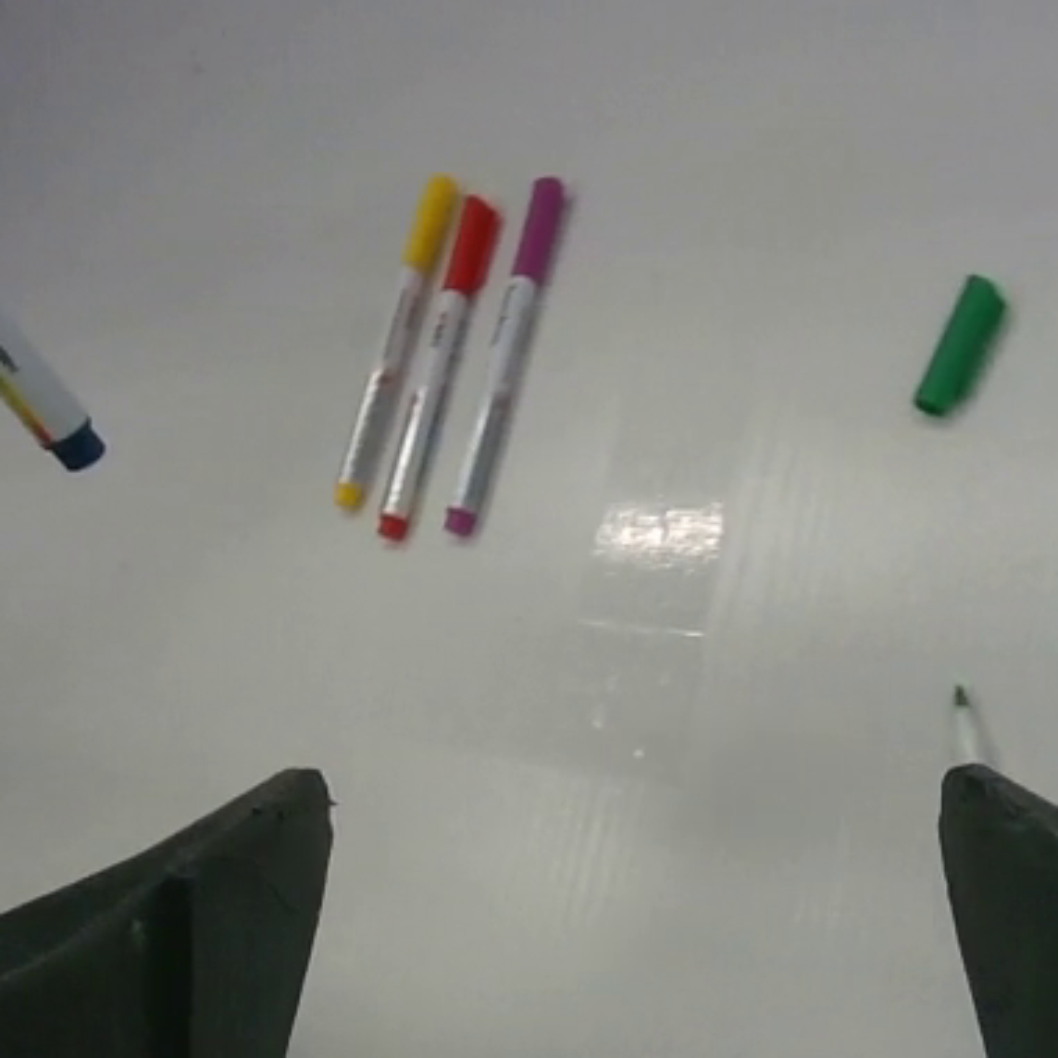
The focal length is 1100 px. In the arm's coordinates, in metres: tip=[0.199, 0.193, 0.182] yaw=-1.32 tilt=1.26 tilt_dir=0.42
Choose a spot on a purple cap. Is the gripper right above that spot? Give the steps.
Purple cap: pixel (551, 195)
Where the gripper would land: (932, 913)
Offset right in the image ≈ -0.114 m
Offset up in the image ≈ 0.270 m
Image right, in the arm's axes = (cos(yaw), sin(yaw)) = (cos(-1.32), sin(-1.32)) = (0.248, -0.969)
Image up, in the arm's axes = (-sin(yaw), cos(yaw)) = (0.969, 0.248)
Move = offset right × image right + offset up × image up = -0.114 × (0.248, -0.969) + 0.270 × (0.969, 0.248) = (0.233, 0.177) m
Target = tip + move = (0.199, 0.193) + (0.233, 0.177) = (0.432, 0.370) m
Distance to move = √(0.233² + 0.177²) = 0.293 m
Lined up (within 0.02 m)? 0.293 ≥ 0.02, so no
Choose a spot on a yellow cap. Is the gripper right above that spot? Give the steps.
Yellow cap: pixel (440, 195)
Where the gripper would land: (932, 913)
Offset right in the image ≈ -0.166 m
Offset up in the image ≈ 0.291 m
Image right, in the arm's axes = (cos(yaw), sin(yaw)) = (cos(-1.32), sin(-1.32)) = (0.248, -0.969)
Image up, in the arm's axes = (-sin(yaw), cos(yaw)) = (0.969, 0.248)
Move = offset right × image right + offset up × image up = -0.166 × (0.248, -0.969) + 0.291 × (0.969, 0.248) = (0.241, 0.233) m
Target = tip + move = (0.199, 0.193) + (0.241, 0.233) = (0.440, 0.426) m
Distance to move = √(0.241² + 0.233²) = 0.335 m
Lined up (within 0.02 m)? 0.335 ≥ 0.02, so no
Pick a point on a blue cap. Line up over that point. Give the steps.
Blue cap: pixel (81, 445)
Where the gripper would land: (932, 913)
Offset right in the image ≈ -0.112 m
Offset up in the image ≈ 0.077 m
Image right, in the arm's axes = (cos(yaw), sin(yaw)) = (cos(-1.32), sin(-1.32)) = (0.248, -0.969)
Image up, in the arm's axes = (-sin(yaw), cos(yaw)) = (0.969, 0.248)
Move = offset right × image right + offset up × image up = -0.112 × (0.248, -0.969) + 0.077 × (0.969, 0.248) = (0.047, 0.128) m
Target = tip + move = (0.199, 0.193) + (0.047, 0.128) = (0.246, 0.321) m
Distance to move = √(0.047² + 0.128²) = 0.136 m
Lined up already (within 0.02 m)? 0.136 ≥ 0.02, so no
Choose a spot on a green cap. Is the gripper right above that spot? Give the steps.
Green cap: pixel (976, 320)
Where the gripper would land: (932, 913)
Offset right in the image ≈ 0.032 m
Offset up in the image ≈ 0.167 m
Image right, in the arm's axes = (cos(yaw), sin(yaw)) = (cos(-1.32), sin(-1.32)) = (0.248, -0.969)
Image up, in the arm's axes = (-sin(yaw), cos(yaw)) = (0.969, 0.248)
Move = offset right × image right + offset up × image up = 0.032 × (0.248, -0.969) + 0.167 × (0.969, 0.248) = (0.170, 0.010) m
Target = tip + move = (0.199, 0.193) + (0.170, 0.010) = (0.369, 0.203) m
Distance to move = √(0.170² + 0.010²) = 0.170 m
Lined up (within 0.02 m)? 0.170 ≥ 0.02, so no
